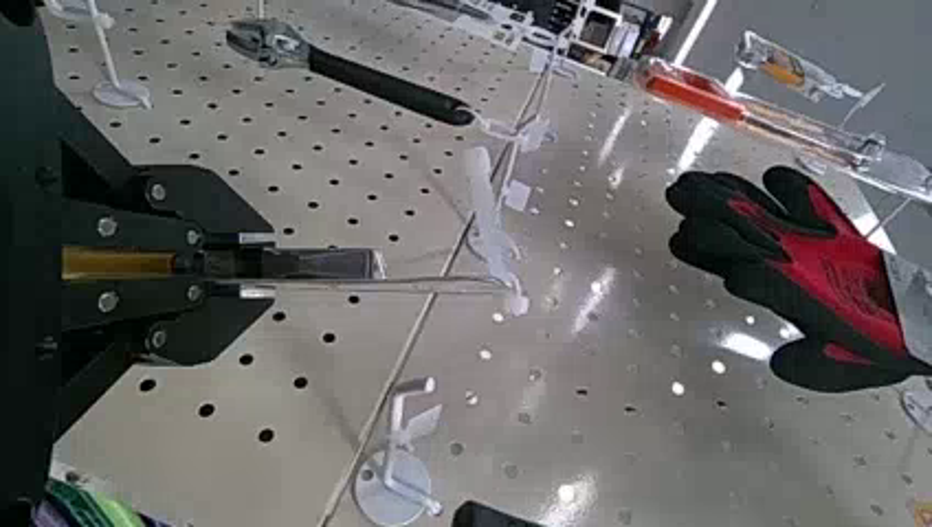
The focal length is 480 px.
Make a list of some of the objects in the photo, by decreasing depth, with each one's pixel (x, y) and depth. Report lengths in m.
- black plastic part: [427, 102]; 0.263 m
- red and black glove: [790, 251]; 0.262 m
- white metal pegboard hook: [392, 486]; 0.202 m

